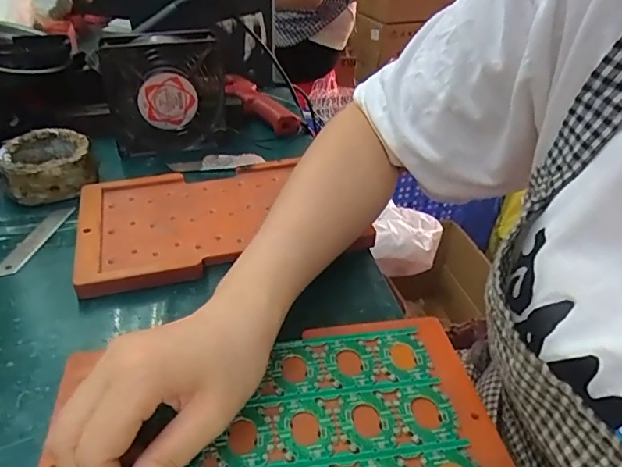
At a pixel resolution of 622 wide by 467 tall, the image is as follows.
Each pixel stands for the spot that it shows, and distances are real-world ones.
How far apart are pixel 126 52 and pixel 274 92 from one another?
264mm

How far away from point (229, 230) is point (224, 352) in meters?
0.18

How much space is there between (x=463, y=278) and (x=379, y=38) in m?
1.64

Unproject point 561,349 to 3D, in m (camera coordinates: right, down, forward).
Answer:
(0.108, 0.050, 0.220)

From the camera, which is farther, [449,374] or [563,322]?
[449,374]

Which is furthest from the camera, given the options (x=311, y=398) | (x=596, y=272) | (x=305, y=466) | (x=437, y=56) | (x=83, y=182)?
(x=83, y=182)

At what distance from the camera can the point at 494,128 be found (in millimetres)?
302

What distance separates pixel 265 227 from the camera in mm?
334

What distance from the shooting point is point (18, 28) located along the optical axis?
1.773 ft

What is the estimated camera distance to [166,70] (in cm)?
48.9

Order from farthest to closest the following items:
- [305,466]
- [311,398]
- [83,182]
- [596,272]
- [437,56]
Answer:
[83,182] > [437,56] > [311,398] > [305,466] > [596,272]

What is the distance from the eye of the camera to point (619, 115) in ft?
0.74

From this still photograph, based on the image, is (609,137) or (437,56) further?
(437,56)

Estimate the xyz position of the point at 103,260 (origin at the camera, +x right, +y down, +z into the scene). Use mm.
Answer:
(-161, 21, 374)

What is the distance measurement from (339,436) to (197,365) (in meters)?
0.09

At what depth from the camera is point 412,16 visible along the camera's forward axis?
255.3cm

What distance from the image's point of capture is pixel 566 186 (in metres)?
0.25

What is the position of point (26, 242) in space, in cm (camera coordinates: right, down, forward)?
(-23.9, 0.8, 40.1)

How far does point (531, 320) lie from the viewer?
0.24m

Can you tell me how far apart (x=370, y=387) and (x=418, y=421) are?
32 millimetres

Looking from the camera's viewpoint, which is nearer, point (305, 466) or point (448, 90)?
point (305, 466)

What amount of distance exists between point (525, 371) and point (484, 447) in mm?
71

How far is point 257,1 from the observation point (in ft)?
2.08
